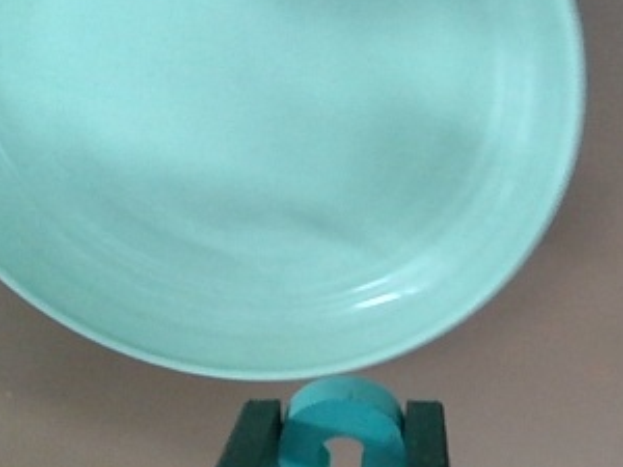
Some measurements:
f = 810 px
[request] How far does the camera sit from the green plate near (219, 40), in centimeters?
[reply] 23.6 centimeters
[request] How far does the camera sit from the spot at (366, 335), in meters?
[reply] 0.266 meters
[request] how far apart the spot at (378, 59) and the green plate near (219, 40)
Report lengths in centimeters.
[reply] 4.7 centimeters
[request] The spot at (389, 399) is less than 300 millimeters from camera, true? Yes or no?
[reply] yes
